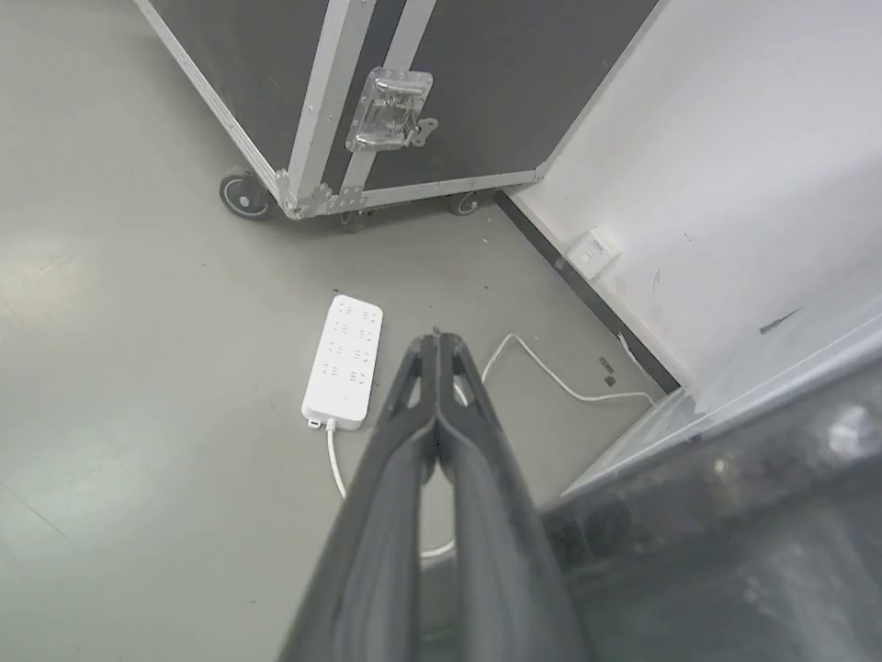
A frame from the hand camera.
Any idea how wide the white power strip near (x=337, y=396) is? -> about 9.9cm
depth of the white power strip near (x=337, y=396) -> about 70.5cm
